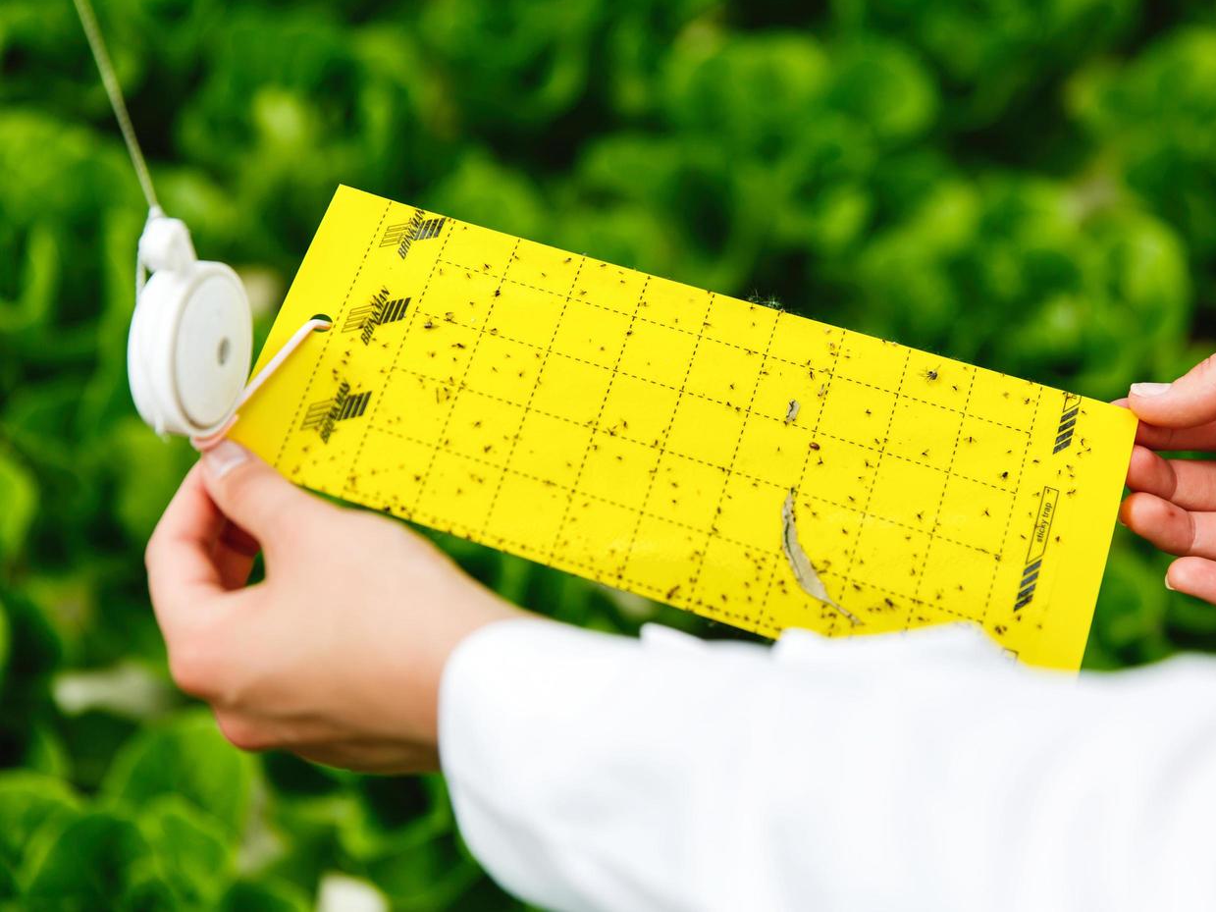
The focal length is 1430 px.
camera to the yellow sticky trap distance pls
Report lengths in cm. Number only.

41.2

What depth does the camera see the surface at (674, 560) at? Report lengths in cm. Number only.

40.4

Which is more close to camera, the surface at (609, 307) or the white plastic reel?

white plastic reel

